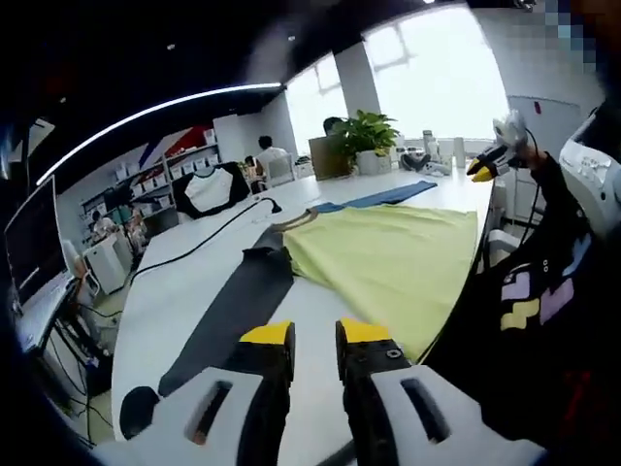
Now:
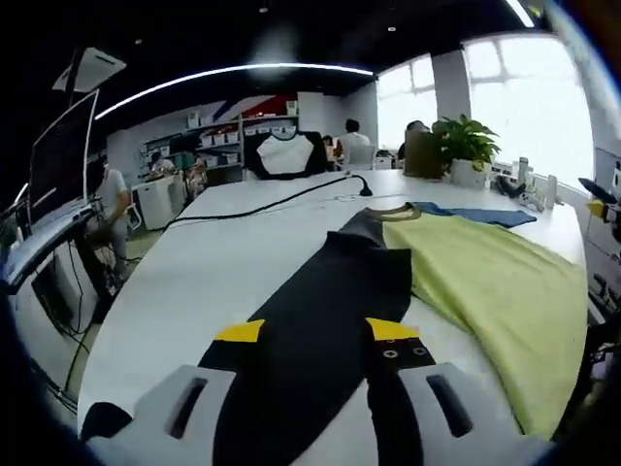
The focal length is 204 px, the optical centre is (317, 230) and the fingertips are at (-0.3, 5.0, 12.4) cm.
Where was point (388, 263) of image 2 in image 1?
[282, 262]
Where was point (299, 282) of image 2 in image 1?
[223, 296]
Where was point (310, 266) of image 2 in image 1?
[231, 281]
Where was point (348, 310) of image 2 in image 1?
[255, 307]
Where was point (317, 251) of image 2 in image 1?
[237, 268]
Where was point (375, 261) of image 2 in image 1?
[273, 263]
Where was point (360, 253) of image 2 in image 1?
[264, 260]
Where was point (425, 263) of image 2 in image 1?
[308, 254]
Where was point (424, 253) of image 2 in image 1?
[311, 247]
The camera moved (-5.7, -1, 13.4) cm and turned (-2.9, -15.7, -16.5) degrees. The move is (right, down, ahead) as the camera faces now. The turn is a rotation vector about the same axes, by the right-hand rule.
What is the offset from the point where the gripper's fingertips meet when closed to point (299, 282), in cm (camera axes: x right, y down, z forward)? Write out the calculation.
In image 1: (223, 296)
Lens distortion: too large to triangulate
Depth by eye ≈ 21.5 cm
Right of the camera = (x - centre x) * depth / focal length = (299 - 317) * 21.5 / 204 = -1.9 cm
Down from the camera = (y - centre y) * depth / focal length = (282 - 230) * 21.5 / 204 = 5.5 cm
From the fingertips = (right, down, depth) - fingertips = (-1.9, 5.5, 21.5) - (-0.3, 5.0, 12.4) = (-1.6, 0.5, 9.1) cm
Between the fingers? no
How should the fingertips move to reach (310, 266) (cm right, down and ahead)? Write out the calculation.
In image 1: (231, 281)
Lens distortion: too large to triangulate
Depth by eye ≈ 24.2 cm
Right of the camera = (x - centre x) * depth / focal length = (310 - 317) * 24.2 / 204 = -0.8 cm
Down from the camera = (y - centre y) * depth / focal length = (266 - 230) * 24.2 / 204 = 4.3 cm
From the fingertips = (right, down, depth) - fingertips = (-0.8, 4.3, 24.2) - (-0.3, 5.0, 12.4) = (-0.5, -0.7, 11.8) cm
Between the fingers? no
